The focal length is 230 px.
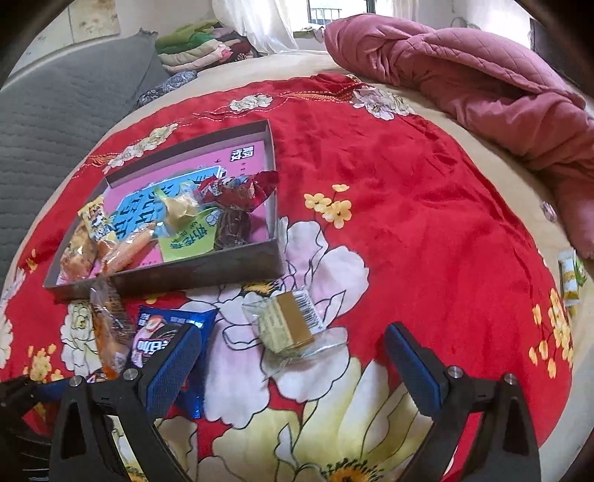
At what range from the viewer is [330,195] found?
0.662 feet

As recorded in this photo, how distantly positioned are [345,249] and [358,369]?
0.279 ft

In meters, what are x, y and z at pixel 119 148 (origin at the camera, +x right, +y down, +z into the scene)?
(-0.456, -0.292, 0.410)

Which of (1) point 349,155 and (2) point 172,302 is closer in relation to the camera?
(2) point 172,302

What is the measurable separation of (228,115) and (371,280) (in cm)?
40.8

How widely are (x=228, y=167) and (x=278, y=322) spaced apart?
213mm

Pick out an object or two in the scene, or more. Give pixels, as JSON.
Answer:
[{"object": "clear-wrapped gold sweet", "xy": [290, 322]}]

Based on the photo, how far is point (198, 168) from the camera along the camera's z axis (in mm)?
269

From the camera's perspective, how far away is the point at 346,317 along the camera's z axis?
5.24 inches

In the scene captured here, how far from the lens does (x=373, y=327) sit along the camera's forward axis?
0.122 metres

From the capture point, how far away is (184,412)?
4.17 inches

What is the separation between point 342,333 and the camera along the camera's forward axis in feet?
0.409

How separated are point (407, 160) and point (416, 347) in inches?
9.08

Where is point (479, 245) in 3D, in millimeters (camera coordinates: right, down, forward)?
(163, -13, 152)

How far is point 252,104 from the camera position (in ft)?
1.268

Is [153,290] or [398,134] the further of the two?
[398,134]

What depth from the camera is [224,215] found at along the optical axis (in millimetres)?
162

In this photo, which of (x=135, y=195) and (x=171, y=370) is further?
(x=135, y=195)
